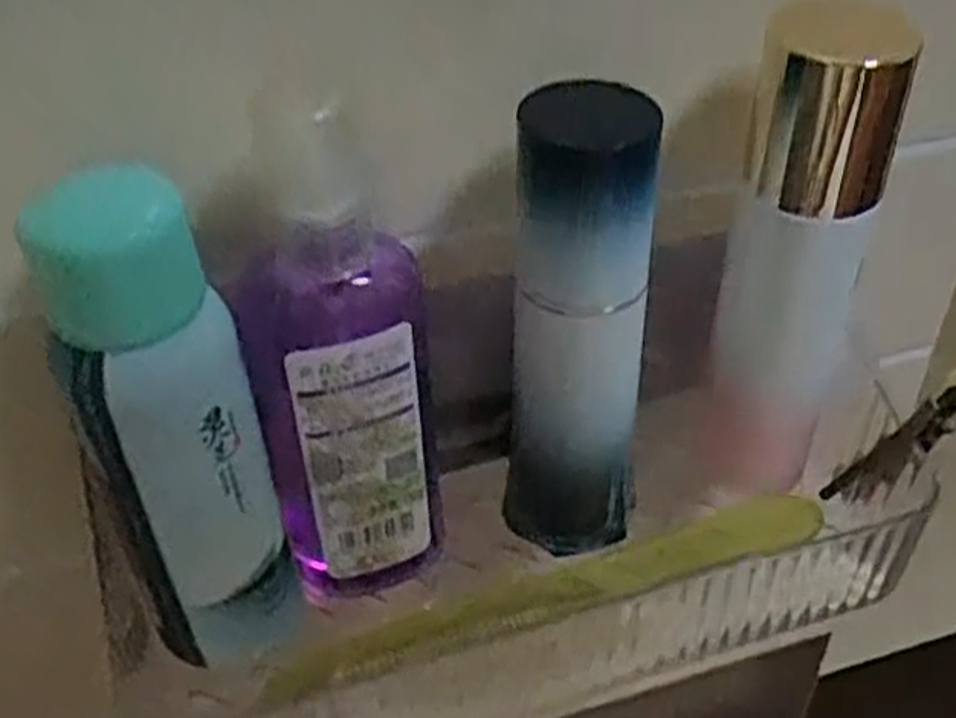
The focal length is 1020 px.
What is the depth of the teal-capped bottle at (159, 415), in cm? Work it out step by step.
Opposite edges: (73, 175), (267, 647)
Actual size ≈ 13.6 cm
Size in pixels = √((267 − 73)² + (647 − 175)²) = 510 px
Distance = focal length × actual size ÷ size in pixels = 1020 × 13.6 ÷ 510 = 27.2 cm
